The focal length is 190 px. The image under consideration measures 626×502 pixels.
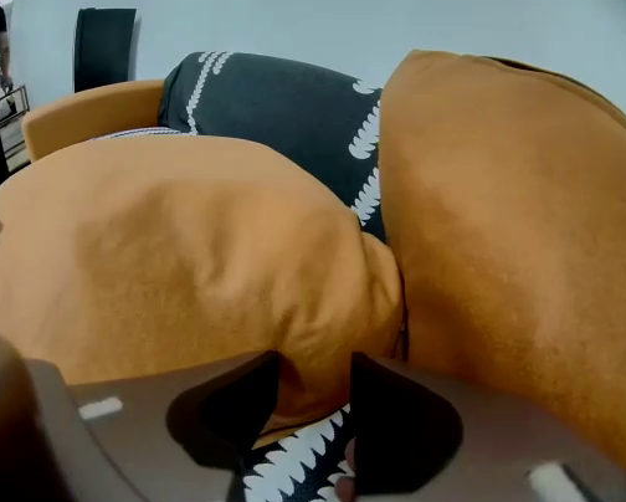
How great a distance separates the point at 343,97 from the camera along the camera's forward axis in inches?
13.61

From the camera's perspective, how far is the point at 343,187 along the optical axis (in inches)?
16.13

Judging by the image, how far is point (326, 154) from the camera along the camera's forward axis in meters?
0.40

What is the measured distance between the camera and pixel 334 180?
0.41 metres

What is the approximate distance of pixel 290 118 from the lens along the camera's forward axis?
0.40m

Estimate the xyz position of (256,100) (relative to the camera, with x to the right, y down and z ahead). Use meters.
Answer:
(-0.149, -0.404, 0.422)

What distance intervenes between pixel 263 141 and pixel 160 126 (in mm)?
579

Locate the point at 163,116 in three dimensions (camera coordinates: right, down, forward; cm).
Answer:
(-61.1, -56.7, 56.7)

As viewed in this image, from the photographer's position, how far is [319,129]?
385mm

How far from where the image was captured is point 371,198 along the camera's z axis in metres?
0.39

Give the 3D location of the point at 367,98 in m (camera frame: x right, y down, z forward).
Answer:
(0.111, -0.319, 0.330)

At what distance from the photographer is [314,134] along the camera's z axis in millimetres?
393

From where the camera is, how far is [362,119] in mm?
345
